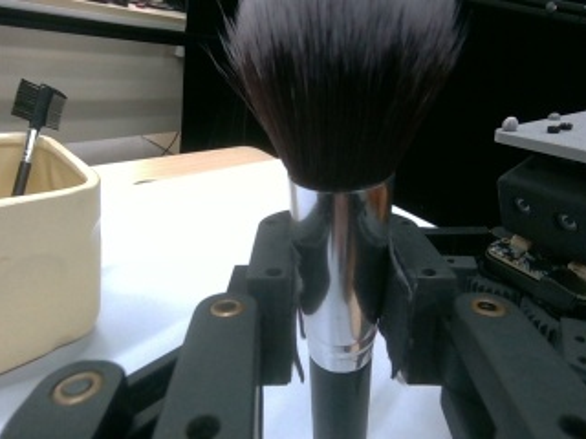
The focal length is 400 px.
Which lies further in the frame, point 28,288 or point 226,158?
point 226,158

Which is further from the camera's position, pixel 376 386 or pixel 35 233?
pixel 376 386

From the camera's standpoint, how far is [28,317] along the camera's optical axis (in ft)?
0.682

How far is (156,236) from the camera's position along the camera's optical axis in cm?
36.4

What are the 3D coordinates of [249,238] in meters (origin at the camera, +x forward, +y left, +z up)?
(0.399, 0.043, -0.019)

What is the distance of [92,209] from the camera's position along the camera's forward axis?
0.687 feet

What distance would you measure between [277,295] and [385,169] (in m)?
0.032

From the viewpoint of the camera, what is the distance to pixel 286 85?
0.222 ft

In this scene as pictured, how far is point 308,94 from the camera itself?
67 mm

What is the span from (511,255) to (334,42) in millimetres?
150

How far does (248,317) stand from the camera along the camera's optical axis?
0.068 m

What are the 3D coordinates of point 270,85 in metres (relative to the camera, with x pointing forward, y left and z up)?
(0.069, 0.004, 0.023)

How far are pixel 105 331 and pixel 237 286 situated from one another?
21.4cm

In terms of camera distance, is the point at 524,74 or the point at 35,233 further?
the point at 524,74

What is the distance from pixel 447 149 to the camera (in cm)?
100.4

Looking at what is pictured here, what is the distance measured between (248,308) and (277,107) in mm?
36

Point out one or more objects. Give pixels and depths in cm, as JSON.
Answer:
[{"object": "big powder brush", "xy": [339, 90], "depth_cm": 6.6}]

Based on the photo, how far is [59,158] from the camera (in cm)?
23.2
